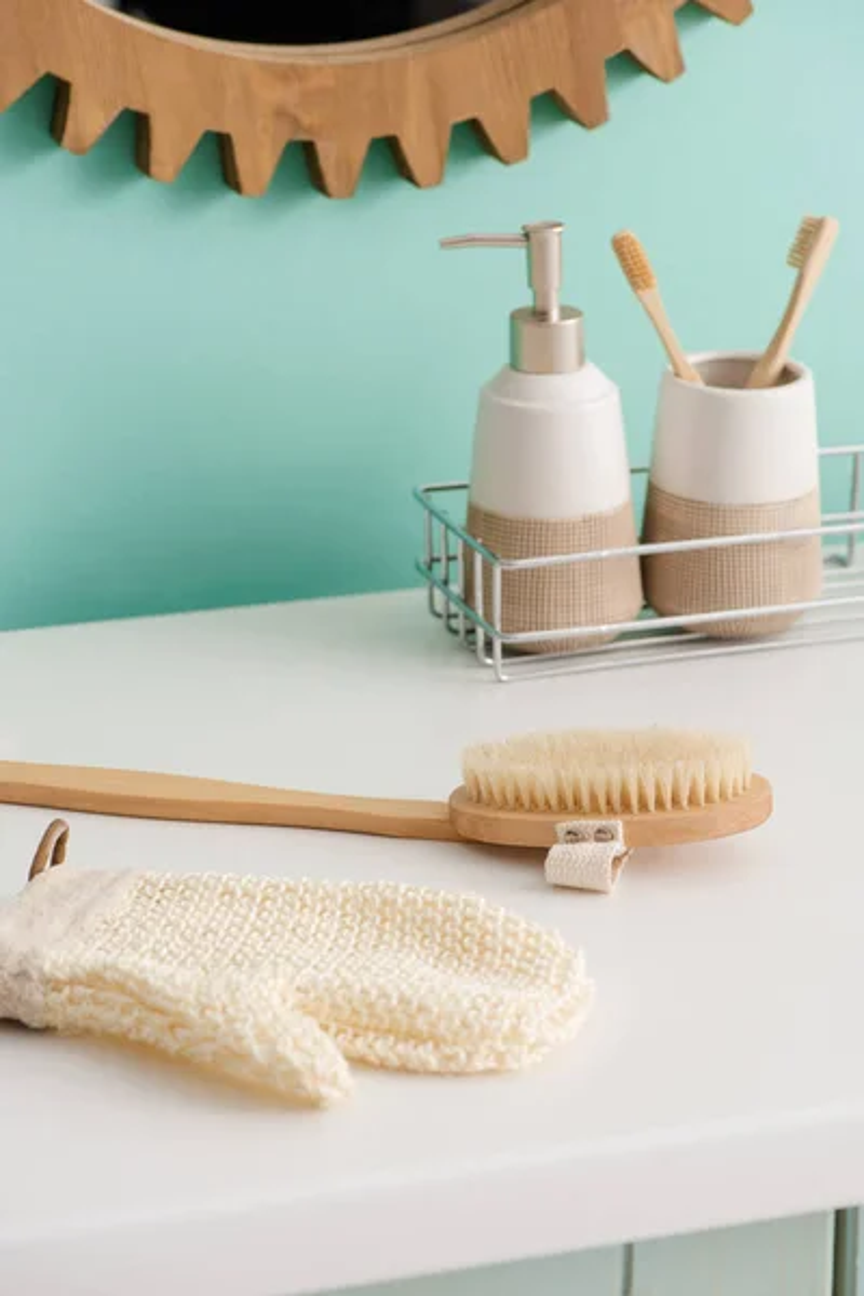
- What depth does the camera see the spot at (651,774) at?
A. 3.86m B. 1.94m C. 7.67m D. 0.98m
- D. 0.98m
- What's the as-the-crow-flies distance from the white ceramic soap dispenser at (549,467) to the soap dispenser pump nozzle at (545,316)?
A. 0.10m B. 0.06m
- B. 0.06m
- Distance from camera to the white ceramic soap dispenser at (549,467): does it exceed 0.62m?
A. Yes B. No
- A. Yes
